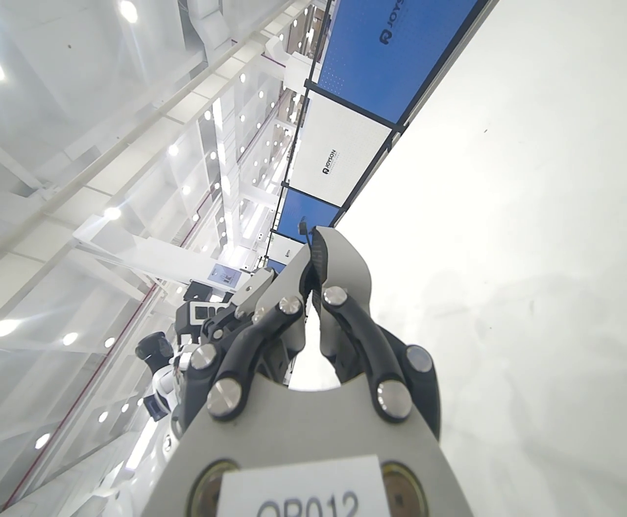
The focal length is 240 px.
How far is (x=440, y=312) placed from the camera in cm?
18.9

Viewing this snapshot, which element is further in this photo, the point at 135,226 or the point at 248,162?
the point at 248,162

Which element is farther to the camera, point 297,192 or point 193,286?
point 193,286

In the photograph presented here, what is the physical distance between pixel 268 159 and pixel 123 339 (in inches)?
240.80

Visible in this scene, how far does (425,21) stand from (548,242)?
2.258m

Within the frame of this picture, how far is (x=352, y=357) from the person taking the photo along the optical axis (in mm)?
79

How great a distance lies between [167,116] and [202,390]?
6.048 m

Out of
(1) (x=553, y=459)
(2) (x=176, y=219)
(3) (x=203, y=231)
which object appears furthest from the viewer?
(3) (x=203, y=231)

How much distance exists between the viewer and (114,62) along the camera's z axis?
12.094 feet

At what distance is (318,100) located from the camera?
2157 millimetres

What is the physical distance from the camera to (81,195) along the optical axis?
3811 mm

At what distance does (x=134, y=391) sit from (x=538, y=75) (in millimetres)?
8211

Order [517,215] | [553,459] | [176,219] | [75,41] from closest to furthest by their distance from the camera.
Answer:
[553,459] < [517,215] < [75,41] < [176,219]

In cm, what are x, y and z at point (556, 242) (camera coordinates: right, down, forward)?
(13.8, -0.3, 12.7)

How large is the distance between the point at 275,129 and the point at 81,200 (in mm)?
5281

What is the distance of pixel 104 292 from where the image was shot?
4.678m

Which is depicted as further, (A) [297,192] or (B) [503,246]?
(A) [297,192]

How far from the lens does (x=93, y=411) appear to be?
195.39 inches

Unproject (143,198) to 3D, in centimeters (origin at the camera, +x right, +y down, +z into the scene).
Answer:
(-376.5, -109.3, 474.3)

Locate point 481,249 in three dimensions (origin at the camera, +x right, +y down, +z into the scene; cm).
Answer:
(12.9, 0.1, 17.4)

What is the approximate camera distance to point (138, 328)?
509.9cm

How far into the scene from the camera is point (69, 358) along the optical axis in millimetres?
4429

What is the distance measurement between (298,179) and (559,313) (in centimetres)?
307.8
